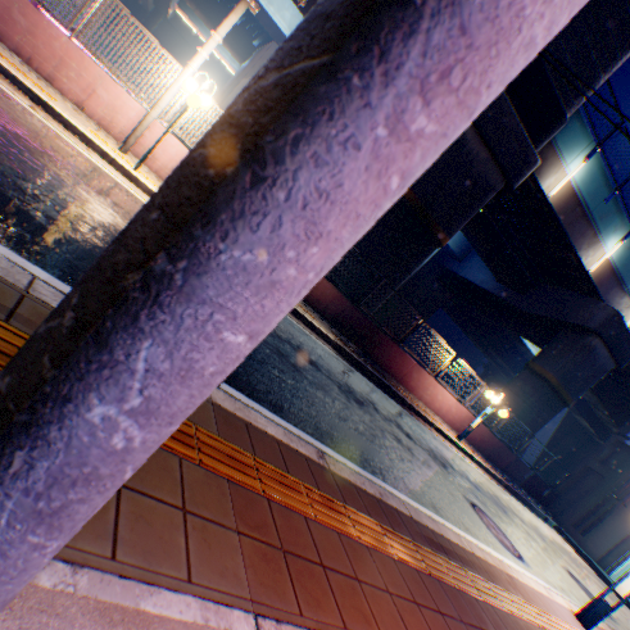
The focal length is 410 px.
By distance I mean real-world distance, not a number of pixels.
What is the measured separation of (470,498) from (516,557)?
4.52ft

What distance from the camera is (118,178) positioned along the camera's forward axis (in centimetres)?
732

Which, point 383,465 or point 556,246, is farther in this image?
point 556,246

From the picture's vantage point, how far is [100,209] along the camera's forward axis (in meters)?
5.07

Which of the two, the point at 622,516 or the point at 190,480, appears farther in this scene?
the point at 622,516

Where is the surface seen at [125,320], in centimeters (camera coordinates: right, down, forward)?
(-18, 0, 38)

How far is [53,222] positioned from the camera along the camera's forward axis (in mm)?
3662

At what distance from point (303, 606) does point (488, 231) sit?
22.0 m

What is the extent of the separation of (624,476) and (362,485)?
76.7 feet

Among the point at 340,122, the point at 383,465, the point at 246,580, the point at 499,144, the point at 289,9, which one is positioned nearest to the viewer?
the point at 340,122

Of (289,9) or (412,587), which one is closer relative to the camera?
(412,587)

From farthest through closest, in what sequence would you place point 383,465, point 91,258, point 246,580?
point 383,465
point 91,258
point 246,580

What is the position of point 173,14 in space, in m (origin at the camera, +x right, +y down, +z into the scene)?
(-11.91, -25.26, 32.55)

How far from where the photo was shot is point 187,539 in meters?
1.77

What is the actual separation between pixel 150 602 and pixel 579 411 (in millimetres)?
48726

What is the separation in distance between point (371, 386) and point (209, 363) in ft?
36.7

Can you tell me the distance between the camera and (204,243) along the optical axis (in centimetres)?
37

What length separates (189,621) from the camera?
4.90ft

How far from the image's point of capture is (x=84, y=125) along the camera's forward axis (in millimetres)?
7647

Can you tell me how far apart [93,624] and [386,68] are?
1.62m

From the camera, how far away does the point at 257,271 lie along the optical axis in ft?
1.28

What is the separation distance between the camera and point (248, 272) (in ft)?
1.27

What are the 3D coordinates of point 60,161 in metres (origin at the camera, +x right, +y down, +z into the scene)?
(-3.57, -2.16, 5.37)
